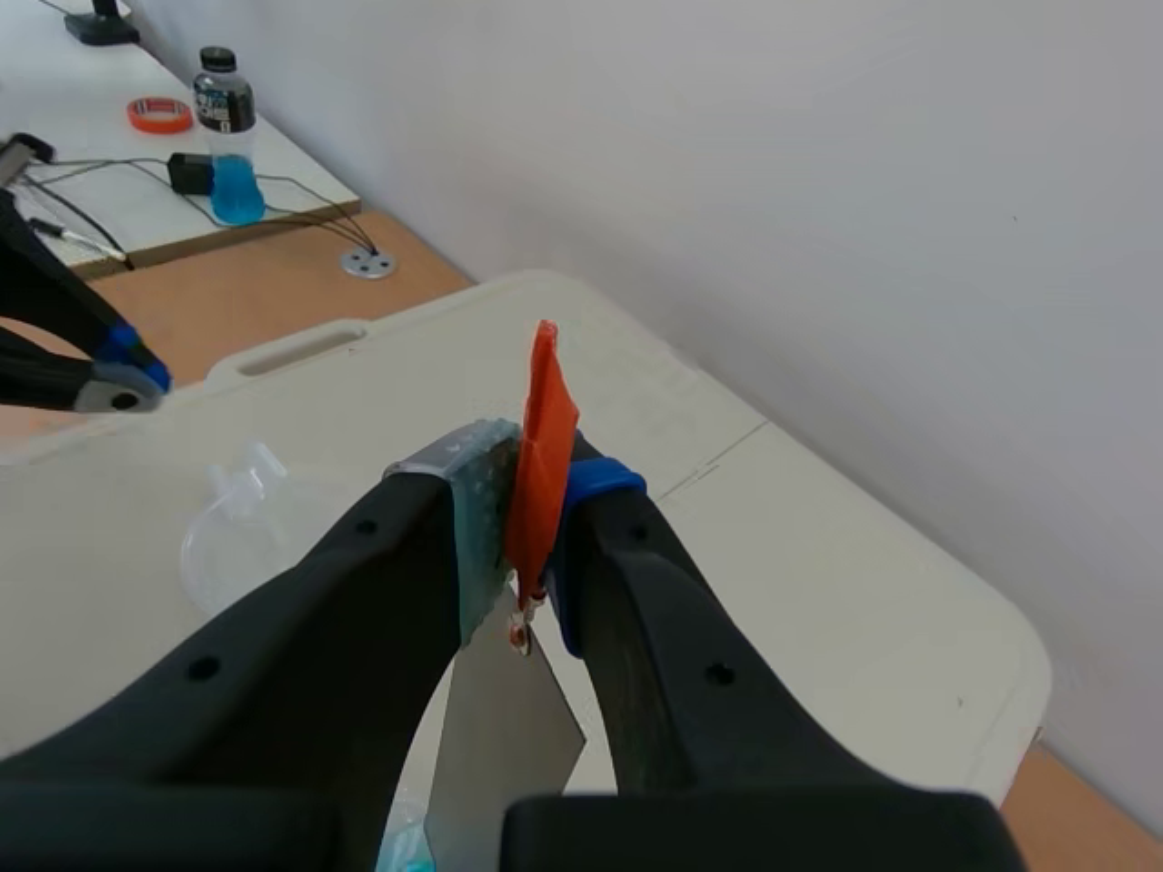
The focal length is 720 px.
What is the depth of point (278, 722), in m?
0.066
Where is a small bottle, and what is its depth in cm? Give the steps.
Pixel: (224, 99)
Edges: (218, 48), (240, 224)
Span in pixels = √((240 − 218)² + (224 − 48)²) = 177 px
Real span ≈ 22.8 cm
Distance from the camera = focal length × real span / span in pixels = 720 × 22.8 / 177 = 92.7 cm
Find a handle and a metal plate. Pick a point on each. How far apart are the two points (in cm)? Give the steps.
Handle: pixel (317, 340), depth ≈ 57.4 cm
Metal plate: pixel (360, 264), depth ≈ 102.1 cm
Offset across the image ≈ 20.0 cm
Depth offset = 102.1 − 57.4 = 44.7 cm
Straight-line distance = √(offset across the image² + depth offset²) = √(20.0² + 44.7²) = 49.0 cm
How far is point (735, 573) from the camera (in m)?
0.496
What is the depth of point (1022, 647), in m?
0.503
